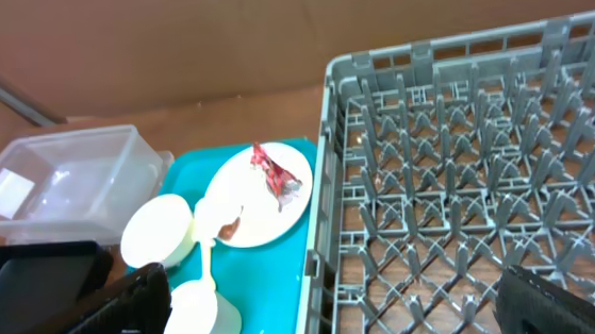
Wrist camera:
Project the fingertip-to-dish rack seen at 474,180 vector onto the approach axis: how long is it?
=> 13.7 in
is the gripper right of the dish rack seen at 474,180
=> no
